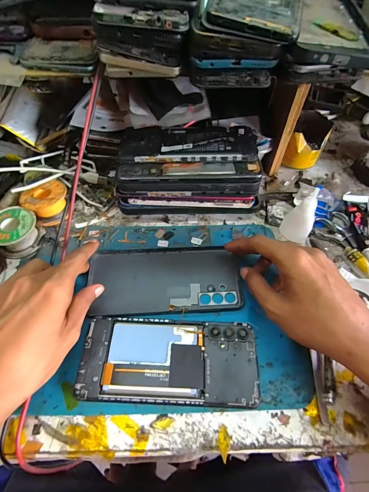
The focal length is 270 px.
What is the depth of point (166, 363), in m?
0.246
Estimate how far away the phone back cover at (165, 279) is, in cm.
30.0
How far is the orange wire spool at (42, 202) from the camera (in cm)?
34.1
